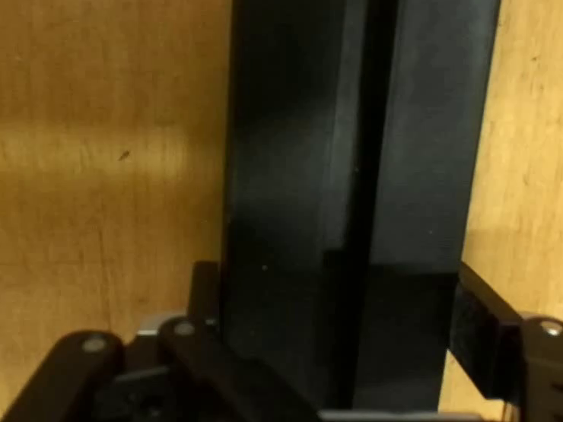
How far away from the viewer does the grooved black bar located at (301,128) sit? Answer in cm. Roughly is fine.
It's about 14 cm away.
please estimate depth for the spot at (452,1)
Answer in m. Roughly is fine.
Somewhere near 0.14 m.
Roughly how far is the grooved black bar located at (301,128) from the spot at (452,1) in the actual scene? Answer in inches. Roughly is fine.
About 2 in.
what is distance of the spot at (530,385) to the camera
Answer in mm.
Estimated at 99 mm.
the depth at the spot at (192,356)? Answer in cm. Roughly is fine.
I'd say 11 cm.
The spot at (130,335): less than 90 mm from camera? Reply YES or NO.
NO
